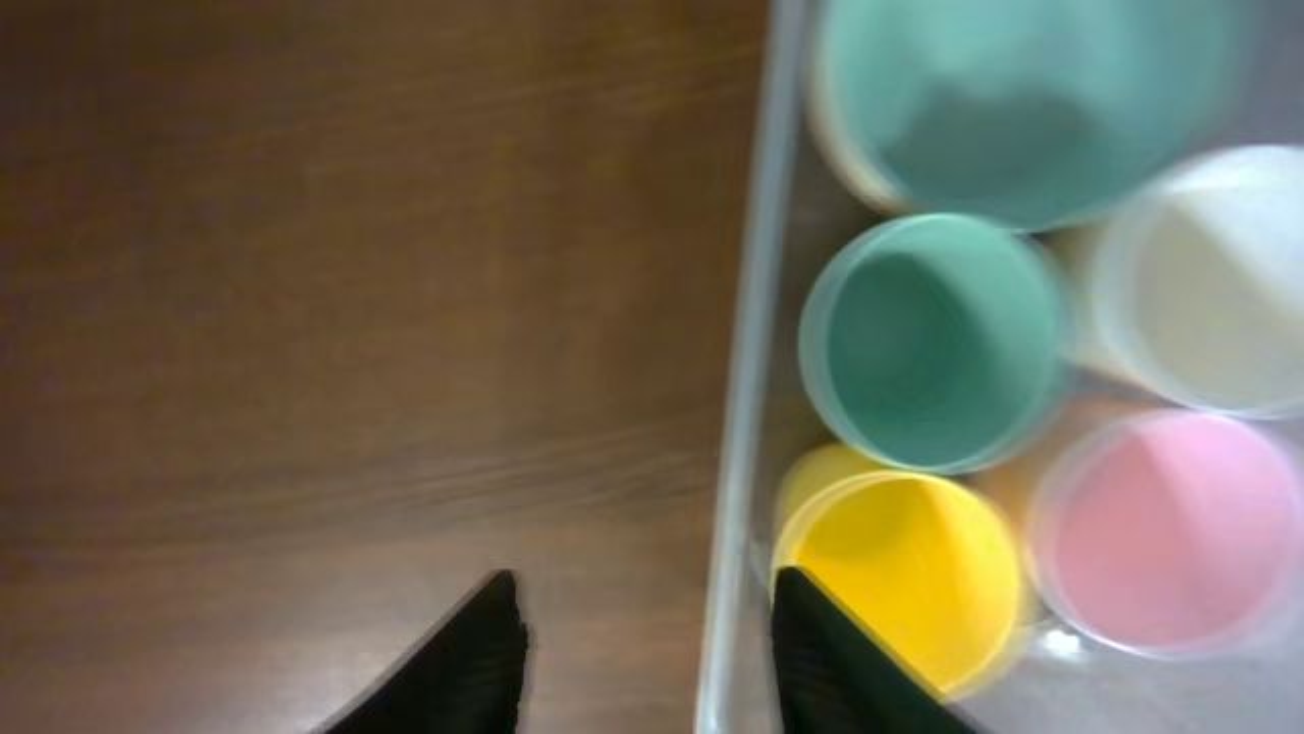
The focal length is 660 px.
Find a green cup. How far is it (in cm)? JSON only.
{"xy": [1007, 109], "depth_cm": 26.6}
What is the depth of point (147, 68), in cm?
31.6
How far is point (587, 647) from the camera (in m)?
0.319
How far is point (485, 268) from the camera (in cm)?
30.5
